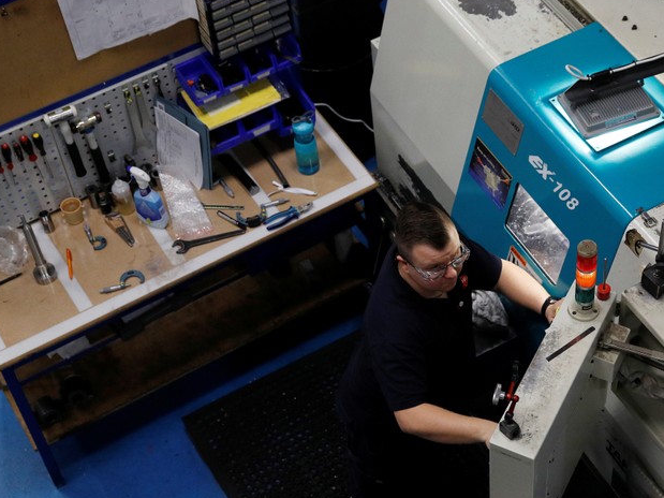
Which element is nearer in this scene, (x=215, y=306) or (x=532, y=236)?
(x=532, y=236)

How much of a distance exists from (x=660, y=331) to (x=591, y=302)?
0.51ft

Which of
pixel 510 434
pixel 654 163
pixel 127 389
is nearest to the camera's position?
pixel 510 434

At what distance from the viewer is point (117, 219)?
11.6 ft

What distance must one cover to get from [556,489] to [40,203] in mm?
1945

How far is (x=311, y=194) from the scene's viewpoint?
3557mm

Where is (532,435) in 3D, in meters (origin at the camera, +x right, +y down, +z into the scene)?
(0.40, 0.37, 2.13)

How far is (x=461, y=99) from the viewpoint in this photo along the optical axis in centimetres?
308

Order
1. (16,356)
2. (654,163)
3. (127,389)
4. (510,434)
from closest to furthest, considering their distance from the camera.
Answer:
(510,434)
(654,163)
(16,356)
(127,389)

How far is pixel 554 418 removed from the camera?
2.16m

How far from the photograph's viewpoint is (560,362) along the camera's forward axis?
88.2 inches

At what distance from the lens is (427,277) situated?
255cm

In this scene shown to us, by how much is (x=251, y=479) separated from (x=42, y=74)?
149 centimetres

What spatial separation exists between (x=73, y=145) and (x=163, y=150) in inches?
12.8

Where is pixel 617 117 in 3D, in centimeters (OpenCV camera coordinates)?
(73, -33, 274)

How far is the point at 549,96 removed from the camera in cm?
285

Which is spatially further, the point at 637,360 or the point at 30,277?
the point at 30,277

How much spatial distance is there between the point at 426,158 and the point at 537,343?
659mm

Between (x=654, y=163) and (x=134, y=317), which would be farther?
(x=134, y=317)

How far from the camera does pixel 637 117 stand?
108 inches

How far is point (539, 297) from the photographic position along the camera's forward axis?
9.24ft

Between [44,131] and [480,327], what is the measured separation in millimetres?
1491

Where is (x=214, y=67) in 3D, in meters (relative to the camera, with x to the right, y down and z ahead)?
(-0.38, -0.59, 3.45)
